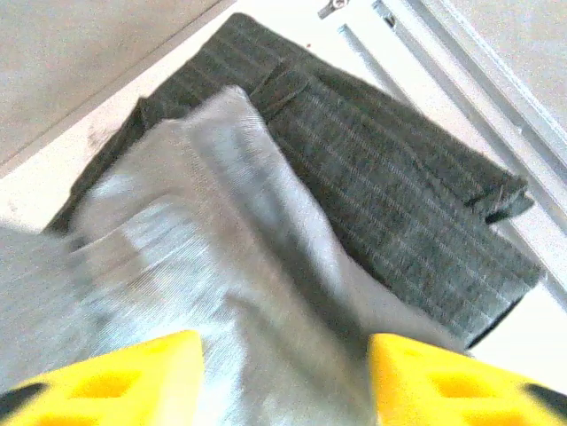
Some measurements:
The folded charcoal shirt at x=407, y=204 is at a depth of 154 mm.
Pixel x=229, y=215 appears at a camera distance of 127 mm.
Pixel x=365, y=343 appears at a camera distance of 95 mm.
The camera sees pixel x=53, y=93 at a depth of 229 mm.
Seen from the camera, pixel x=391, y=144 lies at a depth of 153 mm.
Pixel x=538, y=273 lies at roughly 163 mm from the camera.
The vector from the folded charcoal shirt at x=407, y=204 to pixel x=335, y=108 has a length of 54 mm.
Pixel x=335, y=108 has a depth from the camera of 157 mm.
